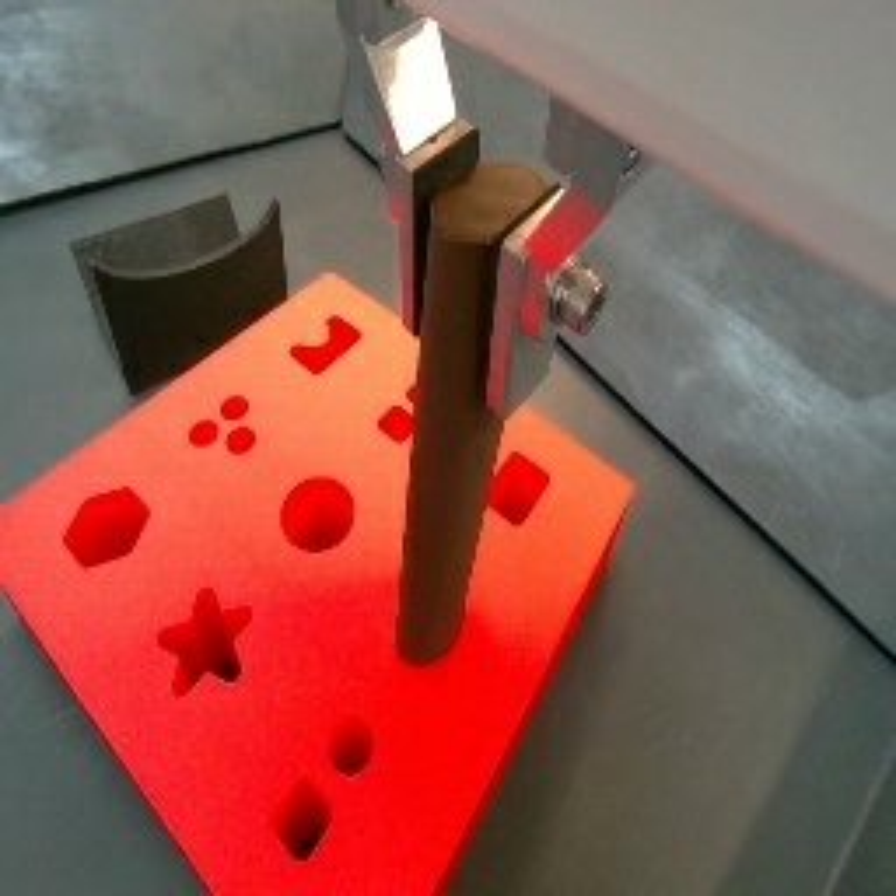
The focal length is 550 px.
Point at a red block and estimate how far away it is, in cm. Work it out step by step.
Pixel: (225, 628)
Endpoints: (195, 372), (492, 788)
Apparent size = √((492 − 195)² + (788 − 372)²) = 511 px
Real size ≈ 22.7 cm
Depth = focal length × real size ÷ apparent size = 550 × 22.7 ÷ 511 = 24.4 cm
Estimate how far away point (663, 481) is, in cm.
36.3
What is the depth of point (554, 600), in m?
0.25
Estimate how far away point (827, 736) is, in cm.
27.6
